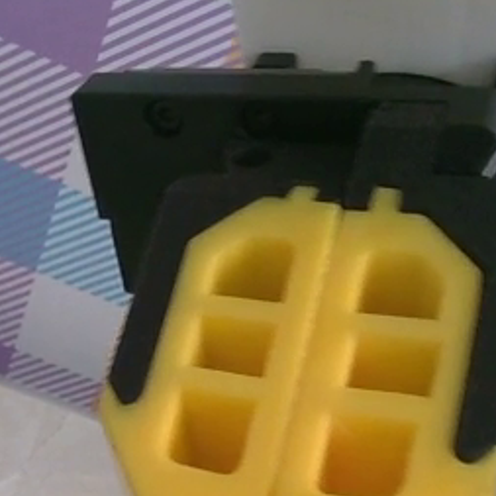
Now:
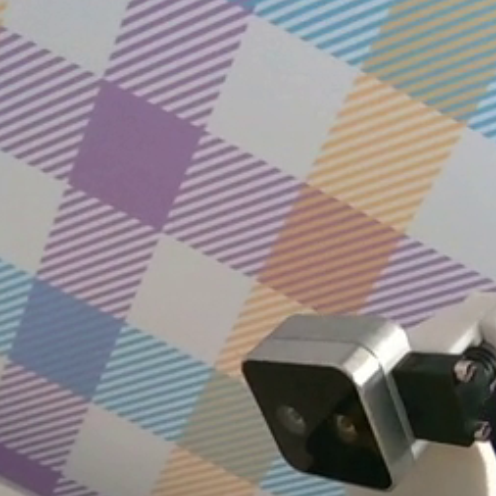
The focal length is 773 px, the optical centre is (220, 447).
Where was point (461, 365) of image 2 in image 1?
moved
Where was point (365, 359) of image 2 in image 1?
moved
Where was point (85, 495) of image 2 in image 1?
[41, 368]
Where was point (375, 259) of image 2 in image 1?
hidden
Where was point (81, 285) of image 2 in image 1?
[10, 145]
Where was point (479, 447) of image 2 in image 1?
moved
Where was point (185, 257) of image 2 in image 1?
hidden
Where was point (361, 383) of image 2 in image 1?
moved
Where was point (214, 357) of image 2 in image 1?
hidden
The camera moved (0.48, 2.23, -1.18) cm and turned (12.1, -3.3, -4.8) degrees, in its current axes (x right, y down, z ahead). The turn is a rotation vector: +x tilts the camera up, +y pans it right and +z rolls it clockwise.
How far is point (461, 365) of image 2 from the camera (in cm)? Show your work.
Match in image 1: it moved, so can't triangulate
Depth by eye ≈ 18.2 cm
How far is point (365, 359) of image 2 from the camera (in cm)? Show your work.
Match in image 1: it moved, so can't triangulate
Depth by eye ≈ 18.5 cm
